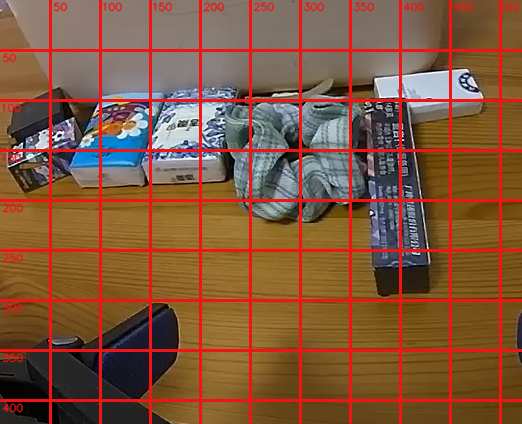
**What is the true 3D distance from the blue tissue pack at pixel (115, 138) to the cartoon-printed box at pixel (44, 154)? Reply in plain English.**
From the blue tissue pack at pixel (115, 138) to the cartoon-printed box at pixel (44, 154) it is 0.051 m.

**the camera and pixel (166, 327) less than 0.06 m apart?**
nope

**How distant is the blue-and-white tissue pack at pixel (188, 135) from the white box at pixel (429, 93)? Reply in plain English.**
Between the white box at pixel (429, 93) and the blue-and-white tissue pack at pixel (188, 135), the distance is 0.140 m.

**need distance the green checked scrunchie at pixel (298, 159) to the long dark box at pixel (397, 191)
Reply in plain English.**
The long dark box at pixel (397, 191) lies at a distance from the green checked scrunchie at pixel (298, 159) of about 0.051 m.

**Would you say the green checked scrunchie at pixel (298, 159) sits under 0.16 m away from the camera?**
nope

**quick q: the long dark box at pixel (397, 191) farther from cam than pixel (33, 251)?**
nope

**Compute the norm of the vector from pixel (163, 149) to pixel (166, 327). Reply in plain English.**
As the crow flies, pixel (163, 149) to pixel (166, 327) is 0.178 m.

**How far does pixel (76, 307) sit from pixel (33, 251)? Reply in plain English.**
Between pixel (33, 251) and pixel (76, 307), the distance is 0.056 m.

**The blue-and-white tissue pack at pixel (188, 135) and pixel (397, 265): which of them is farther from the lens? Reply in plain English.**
Between the blue-and-white tissue pack at pixel (188, 135) and pixel (397, 265), the greater distance from the camera belongs to the blue-and-white tissue pack at pixel (188, 135).

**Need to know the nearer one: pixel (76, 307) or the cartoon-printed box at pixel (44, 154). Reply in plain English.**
Of pixel (76, 307) and the cartoon-printed box at pixel (44, 154), the shallower in depth is pixel (76, 307).

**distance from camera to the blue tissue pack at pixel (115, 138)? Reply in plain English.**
The blue tissue pack at pixel (115, 138) sits 0.306 m from the camera.

